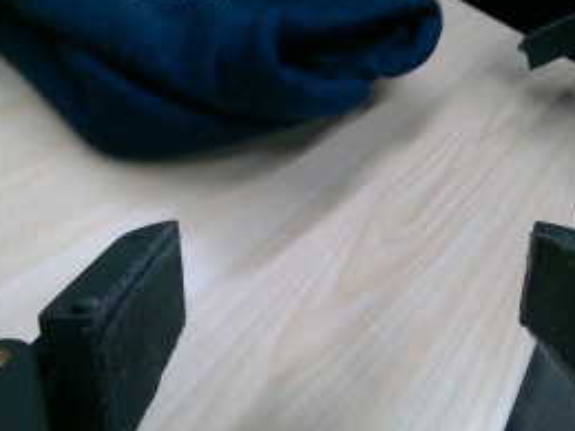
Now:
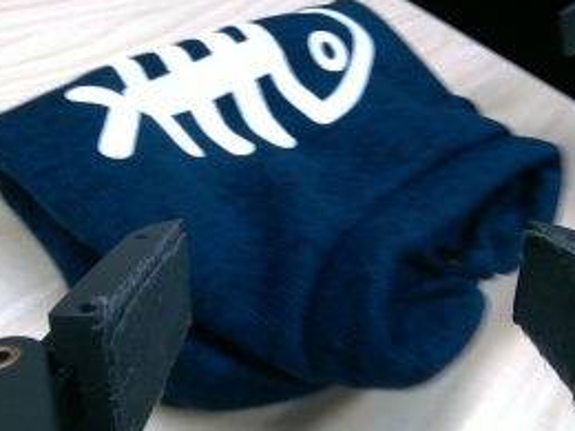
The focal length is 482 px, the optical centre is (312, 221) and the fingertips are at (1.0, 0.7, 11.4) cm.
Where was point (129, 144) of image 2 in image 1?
out of view
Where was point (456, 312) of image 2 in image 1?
[342, 90]
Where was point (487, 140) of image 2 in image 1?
out of view
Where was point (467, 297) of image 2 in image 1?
[352, 83]
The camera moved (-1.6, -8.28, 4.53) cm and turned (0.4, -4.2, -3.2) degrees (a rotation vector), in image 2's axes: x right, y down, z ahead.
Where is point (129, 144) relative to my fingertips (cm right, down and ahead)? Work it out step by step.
Same point in image 1: out of view, so can't triangulate
Depth by eye ~ 15.7 cm
Right of the camera = (x - centre x) * depth / focal length = (129 - 312) * 15.7 / 482 = -6.0 cm
Down from the camera = (y - centre y) * depth / focal length = (144 - 221) * 15.7 / 482 = -2.5 cm
Offset = (right, down, depth) - fingertips = (-6.0, -2.5, 15.7) - (1.0, 0.7, 11.4) = (-7.0, -3.2, 4.3) cm
If I closed now, would that point be between the fingertips? no
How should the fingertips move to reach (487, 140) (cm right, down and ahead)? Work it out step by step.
Same point in image 1: out of view, so can't triangulate
Depth by eye ~ 20.9 cm
Right of the camera = (x - centre x) * depth / focal length = (487 - 312) * 20.9 / 482 = 7.6 cm
Down from the camera = (y - centre y) * depth / focal length = (140 - 221) * 20.9 / 482 = -3.5 cm
Offset = (right, down, depth) - fingertips = (7.6, -3.5, 20.9) - (1.0, 0.7, 11.4) = (6.6, -4.2, 9.5) cm
If I closed now, would that point be between the fingertips? no
